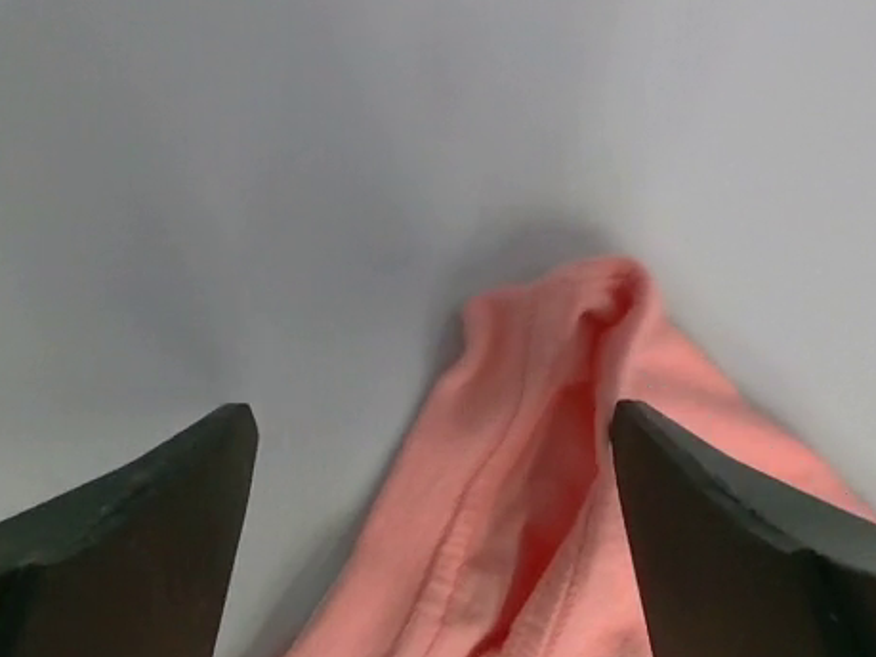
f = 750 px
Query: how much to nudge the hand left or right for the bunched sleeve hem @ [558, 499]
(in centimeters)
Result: 2.9 to the right
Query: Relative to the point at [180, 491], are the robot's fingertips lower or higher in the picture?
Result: higher
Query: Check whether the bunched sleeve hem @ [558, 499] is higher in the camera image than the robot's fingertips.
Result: no
